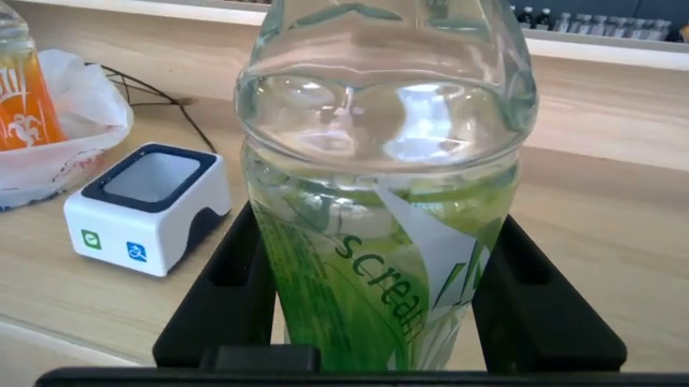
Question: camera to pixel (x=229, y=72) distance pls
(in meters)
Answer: ~0.647 meters

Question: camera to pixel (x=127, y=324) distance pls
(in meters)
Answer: ~0.260 meters

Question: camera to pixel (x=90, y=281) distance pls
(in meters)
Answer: ~0.291 meters

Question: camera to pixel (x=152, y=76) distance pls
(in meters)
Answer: ~0.698 meters

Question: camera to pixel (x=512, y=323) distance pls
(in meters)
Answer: ~0.076 meters

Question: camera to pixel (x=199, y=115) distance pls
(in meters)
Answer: ~0.604 meters

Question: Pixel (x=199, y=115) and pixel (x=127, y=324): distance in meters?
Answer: ~0.423 meters

